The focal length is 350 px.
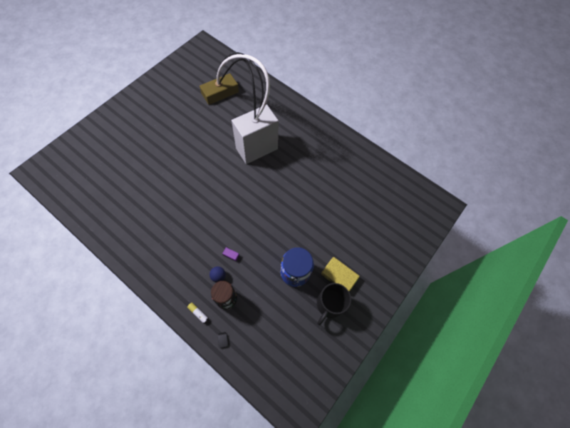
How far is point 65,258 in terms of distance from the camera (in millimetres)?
1694

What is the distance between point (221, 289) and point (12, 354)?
1276mm

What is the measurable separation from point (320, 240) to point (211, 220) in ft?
1.113

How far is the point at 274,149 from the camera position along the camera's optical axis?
1.177m

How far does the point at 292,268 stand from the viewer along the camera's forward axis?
2.975ft

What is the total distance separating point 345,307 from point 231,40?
2039 mm

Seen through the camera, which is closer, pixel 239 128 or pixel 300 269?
pixel 300 269

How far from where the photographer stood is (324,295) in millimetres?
992

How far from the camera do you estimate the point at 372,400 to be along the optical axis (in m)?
1.291

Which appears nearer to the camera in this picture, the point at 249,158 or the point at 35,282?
the point at 249,158

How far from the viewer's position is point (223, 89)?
122.7cm

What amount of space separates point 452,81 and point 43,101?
2527 millimetres

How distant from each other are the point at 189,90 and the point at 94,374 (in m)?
1.255

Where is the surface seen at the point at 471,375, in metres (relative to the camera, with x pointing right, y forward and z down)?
(0.427, 0.797, 0.370)

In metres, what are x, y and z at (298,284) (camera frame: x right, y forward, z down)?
(0.039, 0.968, 0.195)

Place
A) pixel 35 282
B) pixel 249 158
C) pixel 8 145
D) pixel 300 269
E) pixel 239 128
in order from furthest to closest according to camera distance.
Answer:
1. pixel 8 145
2. pixel 35 282
3. pixel 249 158
4. pixel 239 128
5. pixel 300 269

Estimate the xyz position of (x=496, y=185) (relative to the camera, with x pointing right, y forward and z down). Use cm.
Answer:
(118.5, 195.2, -16.2)

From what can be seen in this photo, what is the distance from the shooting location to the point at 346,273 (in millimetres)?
998

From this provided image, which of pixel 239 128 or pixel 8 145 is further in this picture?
pixel 8 145

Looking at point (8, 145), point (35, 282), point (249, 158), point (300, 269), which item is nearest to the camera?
point (300, 269)

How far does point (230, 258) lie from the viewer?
1021 millimetres

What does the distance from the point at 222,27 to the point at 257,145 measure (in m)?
1.677

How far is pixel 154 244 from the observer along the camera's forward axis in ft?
3.404
